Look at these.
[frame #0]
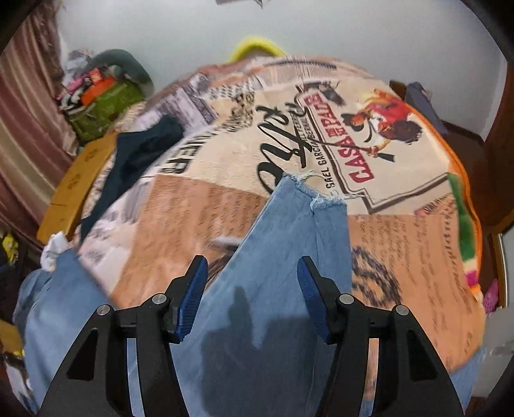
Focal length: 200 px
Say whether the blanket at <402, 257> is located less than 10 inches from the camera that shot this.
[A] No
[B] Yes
[B]
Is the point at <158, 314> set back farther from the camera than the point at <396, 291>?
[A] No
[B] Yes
[A]
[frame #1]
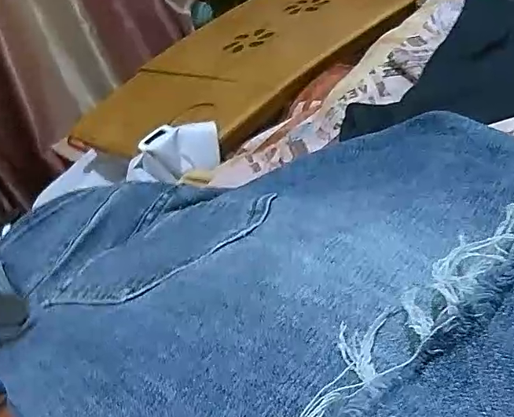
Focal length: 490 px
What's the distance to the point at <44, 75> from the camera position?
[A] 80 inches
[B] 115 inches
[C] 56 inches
[C]
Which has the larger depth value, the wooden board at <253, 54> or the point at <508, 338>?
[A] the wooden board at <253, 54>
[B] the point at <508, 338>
[A]
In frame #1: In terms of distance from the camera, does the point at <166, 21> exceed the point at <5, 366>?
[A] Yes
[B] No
[A]
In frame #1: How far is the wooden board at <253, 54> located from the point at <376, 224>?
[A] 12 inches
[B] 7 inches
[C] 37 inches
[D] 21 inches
[D]
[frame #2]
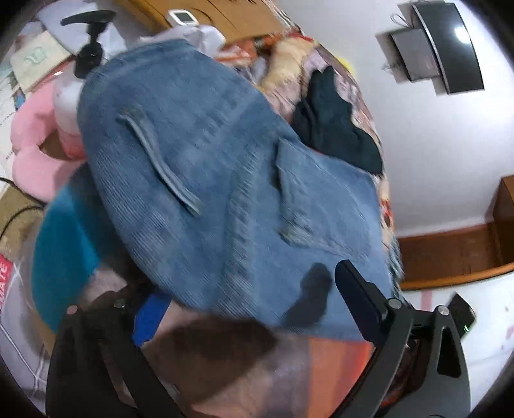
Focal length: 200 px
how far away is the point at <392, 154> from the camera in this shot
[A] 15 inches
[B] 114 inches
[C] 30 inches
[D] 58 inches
[D]
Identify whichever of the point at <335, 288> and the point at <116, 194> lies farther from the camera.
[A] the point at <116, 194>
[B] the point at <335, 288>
[B]
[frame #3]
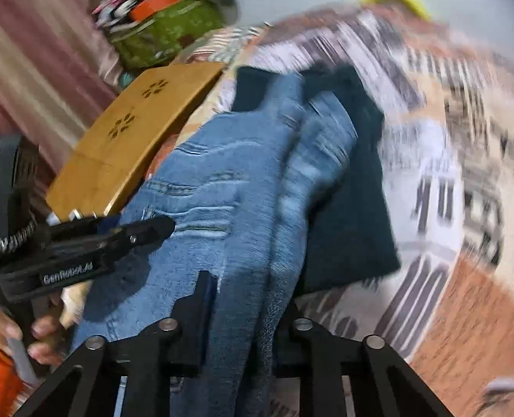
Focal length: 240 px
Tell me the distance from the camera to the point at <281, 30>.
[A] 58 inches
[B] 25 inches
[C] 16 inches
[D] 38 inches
[C]
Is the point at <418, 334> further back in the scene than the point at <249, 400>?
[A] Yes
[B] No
[A]
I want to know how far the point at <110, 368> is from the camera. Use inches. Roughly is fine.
2 inches
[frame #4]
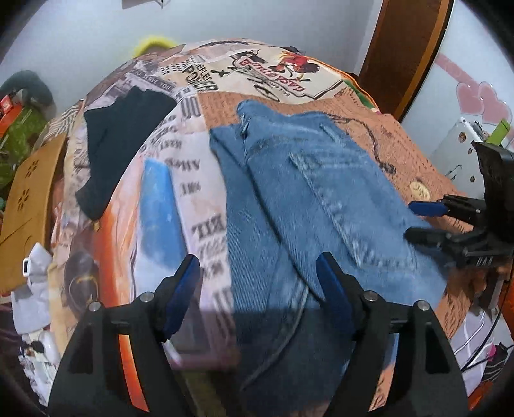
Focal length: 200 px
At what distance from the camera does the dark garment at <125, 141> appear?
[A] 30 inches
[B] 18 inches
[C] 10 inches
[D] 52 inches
[C]
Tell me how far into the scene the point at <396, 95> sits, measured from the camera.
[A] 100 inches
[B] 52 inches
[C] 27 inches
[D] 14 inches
[B]
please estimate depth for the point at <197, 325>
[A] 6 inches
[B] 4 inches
[B]
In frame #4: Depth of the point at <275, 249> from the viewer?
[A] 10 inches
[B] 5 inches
[B]
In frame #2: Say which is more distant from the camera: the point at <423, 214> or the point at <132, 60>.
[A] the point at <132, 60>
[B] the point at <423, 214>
[B]
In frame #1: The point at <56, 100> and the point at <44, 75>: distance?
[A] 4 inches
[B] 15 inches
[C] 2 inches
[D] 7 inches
[A]
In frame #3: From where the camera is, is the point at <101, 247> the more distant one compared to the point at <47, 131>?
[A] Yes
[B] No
[B]
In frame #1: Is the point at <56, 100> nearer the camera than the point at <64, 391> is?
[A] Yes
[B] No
[B]
